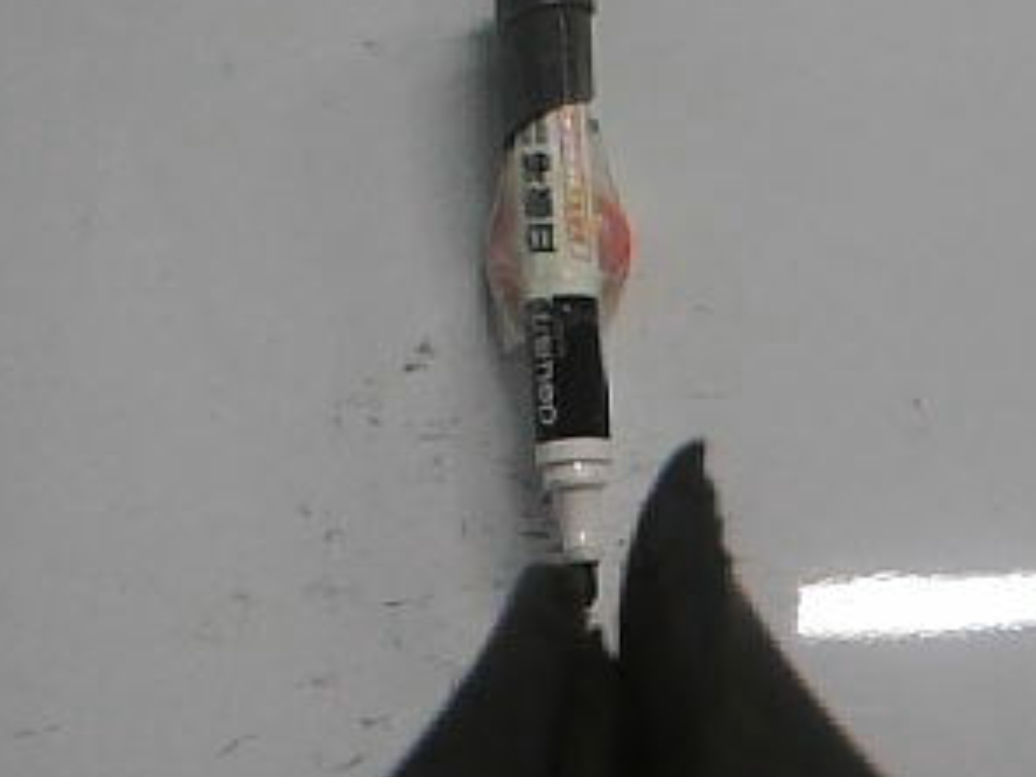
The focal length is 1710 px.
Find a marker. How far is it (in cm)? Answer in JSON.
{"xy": [554, 264], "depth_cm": 32.9}
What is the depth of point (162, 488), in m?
0.346
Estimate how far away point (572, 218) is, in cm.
33.2
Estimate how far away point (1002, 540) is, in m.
0.339
